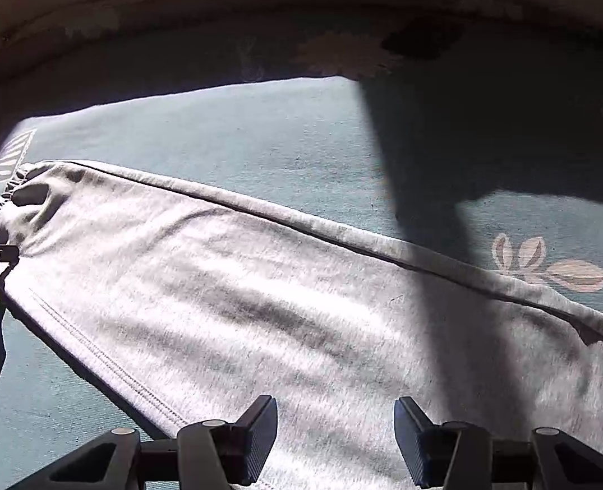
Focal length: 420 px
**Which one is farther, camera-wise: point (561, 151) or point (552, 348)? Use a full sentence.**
In terms of distance to the camera, between point (561, 151) and point (552, 348) the larger belongs to point (561, 151).

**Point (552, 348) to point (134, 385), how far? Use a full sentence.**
Measured point to point, point (552, 348) and point (134, 385) are 30.5cm apart.

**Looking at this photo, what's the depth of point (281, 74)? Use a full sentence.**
The depth of point (281, 74) is 50.0cm.

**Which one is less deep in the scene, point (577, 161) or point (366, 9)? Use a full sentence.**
Of point (577, 161) and point (366, 9), the lower depth value goes to point (577, 161).

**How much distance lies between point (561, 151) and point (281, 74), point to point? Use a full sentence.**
Measured point to point, point (561, 151) and point (281, 74) are 34.2cm apart.

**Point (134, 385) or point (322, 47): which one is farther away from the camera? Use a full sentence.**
Checking point (134, 385) against point (322, 47), the farther from the camera turns out to be point (322, 47).

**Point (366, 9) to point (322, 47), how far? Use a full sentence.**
The direct distance between point (366, 9) and point (322, 47) works out to 16.1cm.

